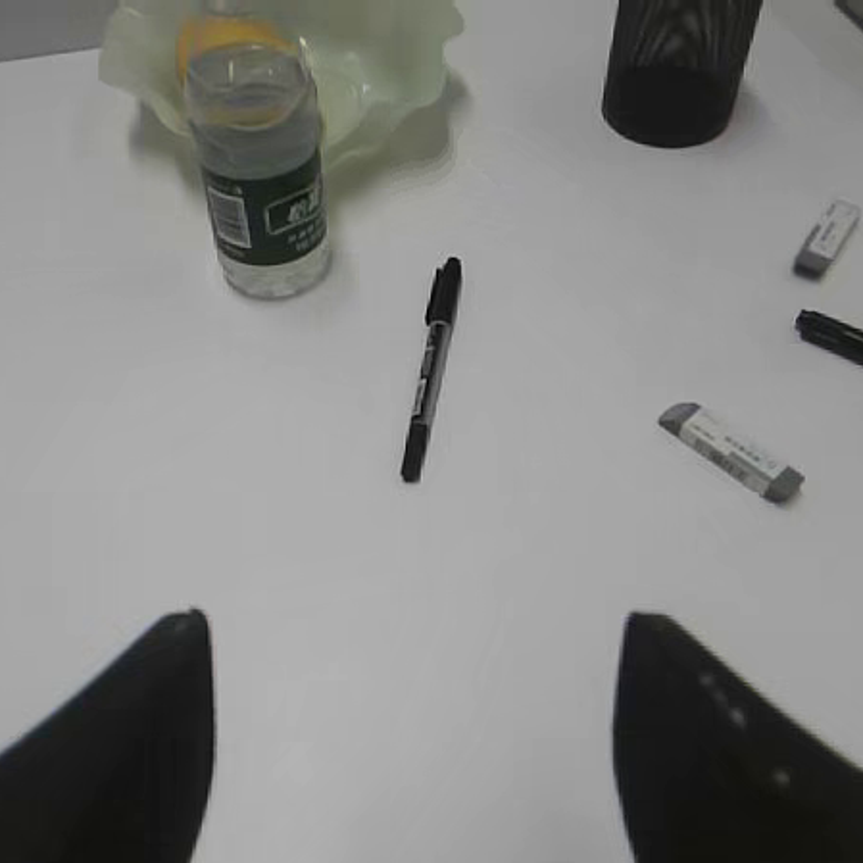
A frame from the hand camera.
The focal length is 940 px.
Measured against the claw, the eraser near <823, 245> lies right.
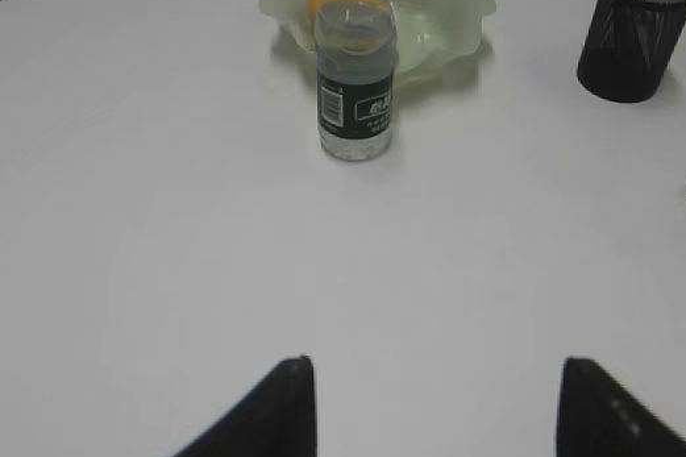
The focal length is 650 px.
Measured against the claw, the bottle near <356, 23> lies left.
